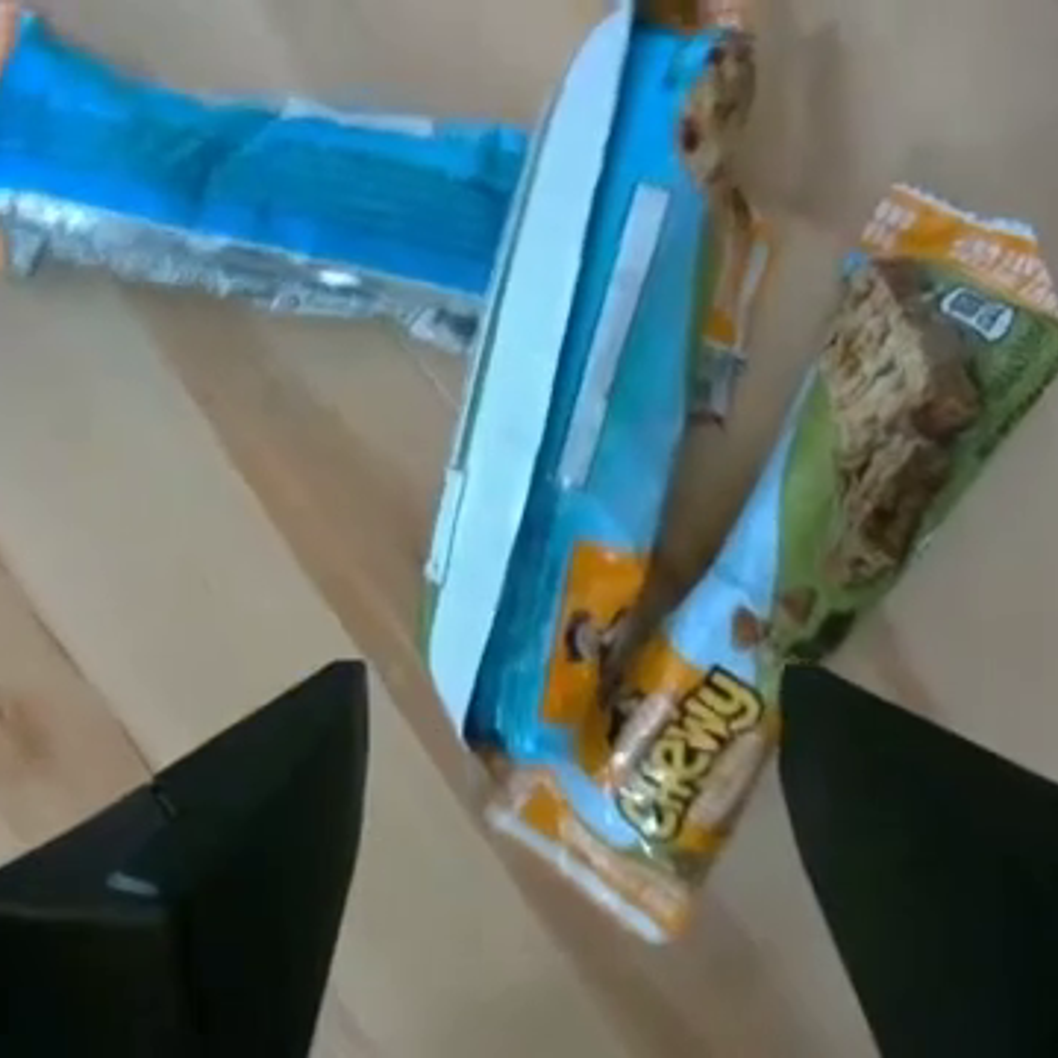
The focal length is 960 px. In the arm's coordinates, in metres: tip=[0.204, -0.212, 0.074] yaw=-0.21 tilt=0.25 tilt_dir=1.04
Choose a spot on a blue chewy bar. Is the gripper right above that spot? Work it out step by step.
Blue chewy bar: pixel (586, 589)
Going straight down, the gripper lands at: (528, 623)
Error right in the picture ≈ 0.009 m
Error up in the picture ≈ 0.006 m
Picture right, in the arm's axes = (cos(yaw), sin(yaw)) = (cos(-0.21), sin(-0.21)) = (0.978, -0.208)
Picture up, in the arm's axes = (-sin(yaw), cos(yaw)) = (0.208, 0.978)
Move = error right · picture right + error up · picture up = 0.009 · (0.978, -0.208) + 0.006 · (0.208, 0.978) = (0.010, 0.004) m
New position = tip + move = (0.204, -0.212) + (0.010, 0.004) = (0.214, -0.208) m
Length of the move = √(0.010² + 0.004²) = 0.011 m
Lined up (within 0.02 m)? 0.011 < 0.02, so yes
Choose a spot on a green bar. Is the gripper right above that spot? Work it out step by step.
Green bar: pixel (906, 442)
Going straight down, the gripper lands at: (528, 623)
Error right in the picture ≈ 0.062 m
Error up in the picture ≈ 0.030 m
Picture right, in the arm's axes = (cos(yaw), sin(yaw)) = (cos(-0.21), sin(-0.21)) = (0.978, -0.208)
Picture up, in the arm's axes = (-sin(yaw), cos(yaw)) = (0.208, 0.978)
Move = error right · picture right + error up · picture up = 0.062 · (0.978, -0.208) + 0.030 · (0.208, 0.978) = (0.067, 0.016) m
New position = tip + move = (0.204, -0.212) + (0.067, 0.016) = (0.271, -0.196) m
Length of the move = √(0.067² + 0.016²) = 0.069 m
Lined up (within 0.02 m)? 0.069 ≥ 0.02, so no
